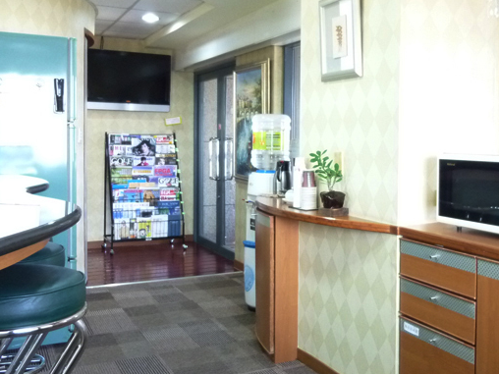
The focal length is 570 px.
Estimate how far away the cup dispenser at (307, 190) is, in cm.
299.4
